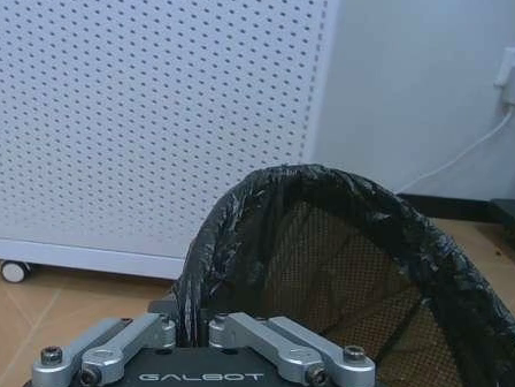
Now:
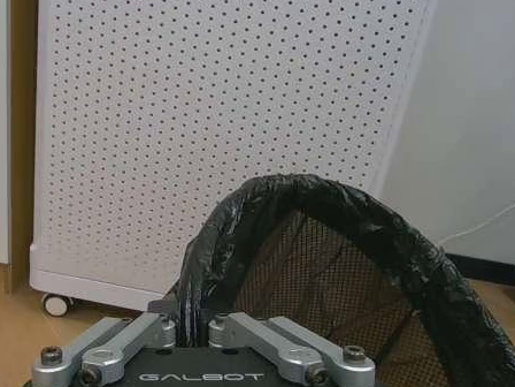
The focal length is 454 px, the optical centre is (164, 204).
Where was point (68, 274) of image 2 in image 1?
[19, 240]
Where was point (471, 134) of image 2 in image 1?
[437, 69]
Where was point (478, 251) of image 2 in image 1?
[453, 191]
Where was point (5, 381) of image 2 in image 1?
out of view
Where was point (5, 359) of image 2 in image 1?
out of view
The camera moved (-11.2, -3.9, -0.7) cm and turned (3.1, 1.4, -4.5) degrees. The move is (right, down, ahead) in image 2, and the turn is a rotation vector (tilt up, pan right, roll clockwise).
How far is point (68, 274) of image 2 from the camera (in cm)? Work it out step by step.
In image 1: (19, 240)
Lens distortion: small
Without the rotation = (19, 240) rotated by (-3.1, -1.4, 4.5) degrees = (3, 253)
Shift in x = 3 - 68 = -65 px
Pixels from centre = 3 - 164 = -161 px
Depth = (focal length * move right - pixels from centre * move ahead) / shift = (454 * (-11.2) - (-161) * (-0.7)) / (-65) = (-5084.8 - 112.7) / (-65) = -5197.5 / (-65) = 80.0 cm
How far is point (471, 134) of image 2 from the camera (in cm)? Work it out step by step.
In image 1: (437, 69)
Lens distortion: small
Without the rotation = (437, 69) rotated by (-3.1, -1.4, 4.5) degrees = (427, 118)
Shift in x = 427 - 471 = -44 px
Pixels from centre = 427 - 164 = 263 px
Depth = (focal length * move right - pixels from centre * move ahead) / shift = (454 * (-11.2) - 263 * (-0.7)) / (-44) = (-5084.8 - (-184.1)) / (-44) = -4900.7 / (-44) = 111.4 cm
